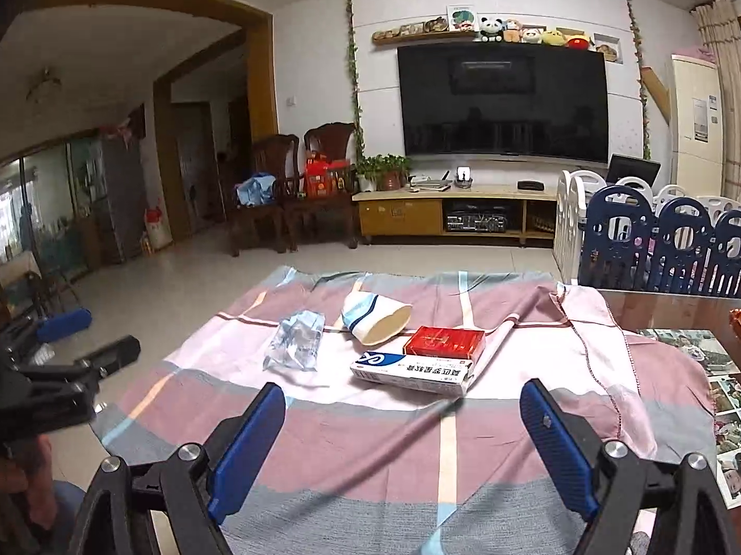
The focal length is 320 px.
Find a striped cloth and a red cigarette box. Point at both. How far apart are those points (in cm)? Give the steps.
Striped cloth: at (399, 499), depth ≈ 23.1 cm
Red cigarette box: at (451, 343), depth ≈ 38.6 cm
Offset across the image ≈ 12.7 cm
Depth offset = 38.6 - 23.1 = 15.5 cm
Distance = √(offset across the image² + depth offset²) = √(12.7² + 15.5²) = 20.0 cm
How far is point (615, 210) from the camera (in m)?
1.18
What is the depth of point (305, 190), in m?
2.42
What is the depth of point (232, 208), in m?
2.53
